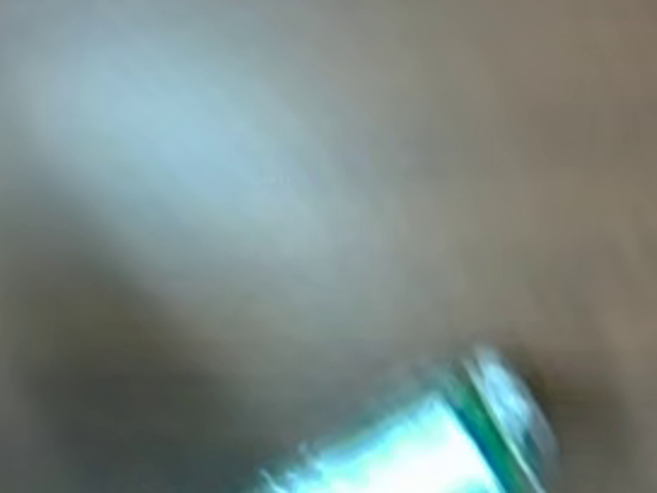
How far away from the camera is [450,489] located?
186mm

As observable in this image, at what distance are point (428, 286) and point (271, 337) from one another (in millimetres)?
50

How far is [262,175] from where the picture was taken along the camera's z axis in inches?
9.17

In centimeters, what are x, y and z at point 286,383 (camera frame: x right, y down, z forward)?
(-1.3, 4.0, 23.0)

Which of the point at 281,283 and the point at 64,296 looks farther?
the point at 64,296

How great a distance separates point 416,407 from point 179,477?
8.8cm

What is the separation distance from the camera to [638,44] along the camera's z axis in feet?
0.624

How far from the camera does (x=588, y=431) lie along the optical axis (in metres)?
0.195

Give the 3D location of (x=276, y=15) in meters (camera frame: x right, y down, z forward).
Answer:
(-0.016, -0.068, 0.231)

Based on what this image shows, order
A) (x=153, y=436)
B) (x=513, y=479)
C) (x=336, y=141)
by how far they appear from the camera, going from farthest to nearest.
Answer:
(x=153, y=436)
(x=336, y=141)
(x=513, y=479)

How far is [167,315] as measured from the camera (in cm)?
24.7

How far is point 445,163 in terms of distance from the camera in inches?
8.24

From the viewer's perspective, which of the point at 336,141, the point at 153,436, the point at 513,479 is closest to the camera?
the point at 513,479

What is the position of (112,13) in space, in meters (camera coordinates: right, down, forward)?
(-0.073, -0.078, 0.257)

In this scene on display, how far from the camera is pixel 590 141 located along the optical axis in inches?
7.66

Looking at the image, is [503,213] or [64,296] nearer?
[503,213]

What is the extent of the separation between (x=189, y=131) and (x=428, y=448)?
0.121 meters

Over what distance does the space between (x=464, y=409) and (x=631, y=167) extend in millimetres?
69

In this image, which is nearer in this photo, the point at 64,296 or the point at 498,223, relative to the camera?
the point at 498,223

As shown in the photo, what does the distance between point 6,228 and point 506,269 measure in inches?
7.11

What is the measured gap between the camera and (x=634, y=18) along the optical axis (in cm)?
19.1

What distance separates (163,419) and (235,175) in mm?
82

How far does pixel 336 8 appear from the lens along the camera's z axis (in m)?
0.222
